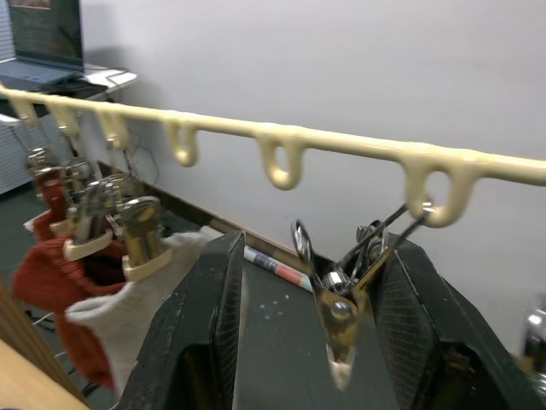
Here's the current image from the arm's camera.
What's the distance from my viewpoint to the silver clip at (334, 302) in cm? 8.3 cm.
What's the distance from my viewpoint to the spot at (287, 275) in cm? 111.5 cm.
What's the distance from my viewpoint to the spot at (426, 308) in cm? 6.5 cm.
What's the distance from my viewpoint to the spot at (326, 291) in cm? 8.6 cm.
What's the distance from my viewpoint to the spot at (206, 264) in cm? 7.9 cm.
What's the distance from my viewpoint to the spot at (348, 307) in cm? 8.1 cm.
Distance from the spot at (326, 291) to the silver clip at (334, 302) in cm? 0.4 cm.
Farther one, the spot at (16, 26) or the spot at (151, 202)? The spot at (16, 26).
